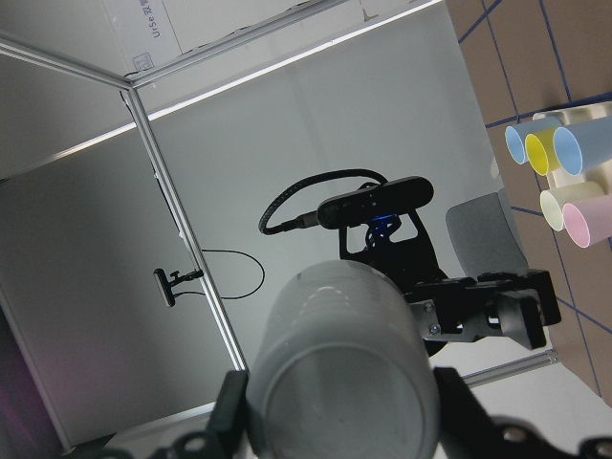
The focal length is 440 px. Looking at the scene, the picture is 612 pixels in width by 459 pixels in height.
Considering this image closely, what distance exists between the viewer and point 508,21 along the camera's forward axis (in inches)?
34.64

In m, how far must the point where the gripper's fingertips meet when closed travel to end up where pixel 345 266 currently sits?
0.06

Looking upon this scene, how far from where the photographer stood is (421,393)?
140mm

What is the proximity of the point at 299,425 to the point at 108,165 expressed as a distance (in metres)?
2.72

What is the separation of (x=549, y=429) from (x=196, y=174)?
2.38m

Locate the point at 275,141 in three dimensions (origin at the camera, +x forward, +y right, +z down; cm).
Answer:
(247.5, -17.9, -49.3)

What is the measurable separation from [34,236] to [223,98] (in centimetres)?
142.7

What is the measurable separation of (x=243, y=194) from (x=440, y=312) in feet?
7.71

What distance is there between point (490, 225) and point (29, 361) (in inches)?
111.47

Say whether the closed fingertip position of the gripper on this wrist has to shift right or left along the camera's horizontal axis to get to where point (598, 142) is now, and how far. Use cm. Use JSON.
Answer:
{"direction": "right", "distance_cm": 39.6}

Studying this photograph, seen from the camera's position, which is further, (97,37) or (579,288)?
(97,37)

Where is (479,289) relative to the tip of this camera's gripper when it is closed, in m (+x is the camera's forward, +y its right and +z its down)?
(0.071, 0.077, -0.027)

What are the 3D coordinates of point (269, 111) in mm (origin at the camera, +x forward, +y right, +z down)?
(2450, -214, -651)

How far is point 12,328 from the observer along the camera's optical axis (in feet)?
9.10

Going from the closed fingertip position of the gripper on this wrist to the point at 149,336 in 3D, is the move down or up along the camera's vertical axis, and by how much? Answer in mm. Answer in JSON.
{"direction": "down", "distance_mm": 595}

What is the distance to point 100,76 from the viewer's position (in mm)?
1110

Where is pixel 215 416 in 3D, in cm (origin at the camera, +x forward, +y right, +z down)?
(12.2, -2.5, 5.1)

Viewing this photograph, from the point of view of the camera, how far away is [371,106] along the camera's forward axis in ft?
7.88

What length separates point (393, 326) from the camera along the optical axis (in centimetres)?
14.7

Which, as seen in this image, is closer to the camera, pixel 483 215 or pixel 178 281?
pixel 178 281

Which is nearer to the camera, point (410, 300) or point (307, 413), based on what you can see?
point (307, 413)

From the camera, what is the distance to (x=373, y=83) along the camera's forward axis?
7.812 ft

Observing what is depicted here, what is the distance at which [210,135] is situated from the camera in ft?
8.20

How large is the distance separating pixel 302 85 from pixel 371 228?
7.326ft

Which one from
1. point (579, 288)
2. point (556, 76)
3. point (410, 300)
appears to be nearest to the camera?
point (410, 300)

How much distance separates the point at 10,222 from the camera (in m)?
2.67

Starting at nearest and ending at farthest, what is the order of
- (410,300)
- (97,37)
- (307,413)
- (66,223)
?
(307,413), (410,300), (97,37), (66,223)
